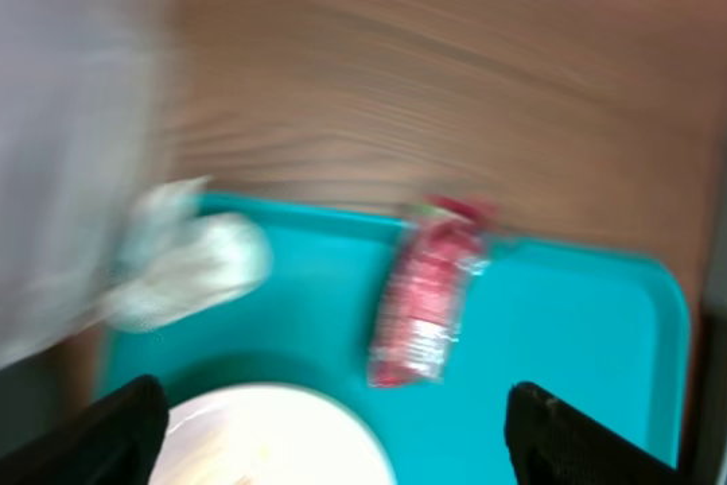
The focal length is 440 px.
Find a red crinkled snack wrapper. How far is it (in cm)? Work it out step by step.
Location: (442, 249)
Edges: (393, 386), (462, 200)
Span in pixels = √((462 − 393)² + (386 − 200)²) = 198 px
Real span ≈ 13.0 cm
Depth = focal length × real span / span in pixels = 440 × 13.0 / 198 = 28.9 cm
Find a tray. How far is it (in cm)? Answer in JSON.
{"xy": [576, 321], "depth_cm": 33.9}
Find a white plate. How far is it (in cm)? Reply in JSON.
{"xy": [257, 433], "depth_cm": 28.1}
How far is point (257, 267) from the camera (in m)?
0.289
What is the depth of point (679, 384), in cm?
33.9
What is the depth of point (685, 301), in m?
0.361
